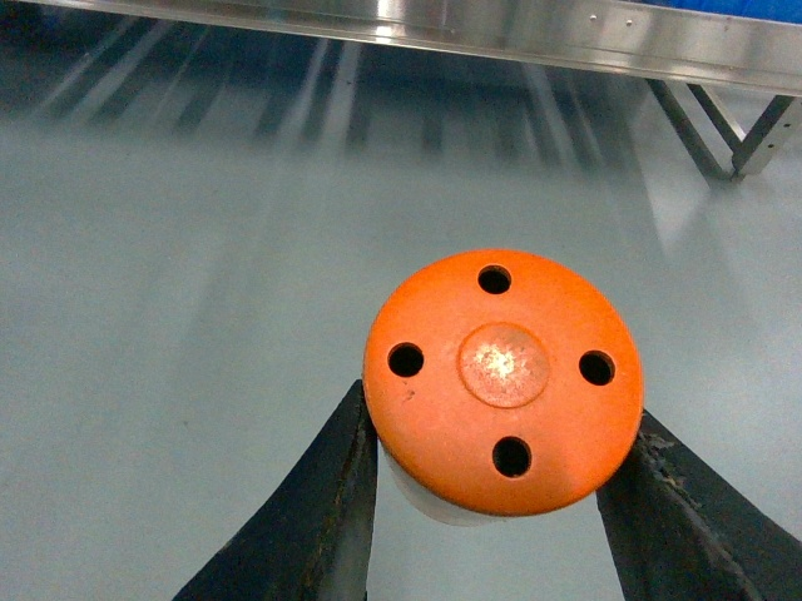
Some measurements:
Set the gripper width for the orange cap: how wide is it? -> 42 mm.
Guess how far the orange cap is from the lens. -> 74 mm.
